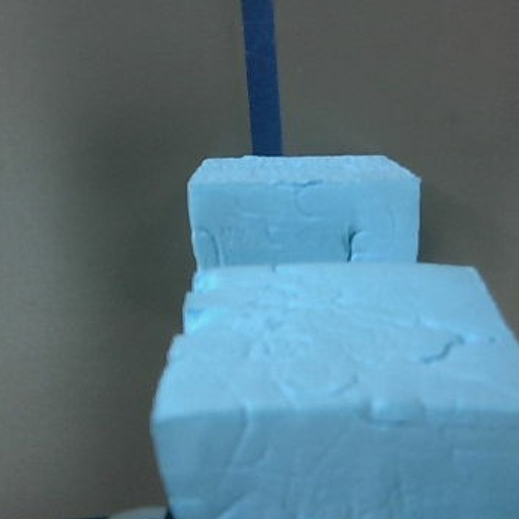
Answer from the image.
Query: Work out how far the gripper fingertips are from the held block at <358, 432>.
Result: 6.1 centimetres
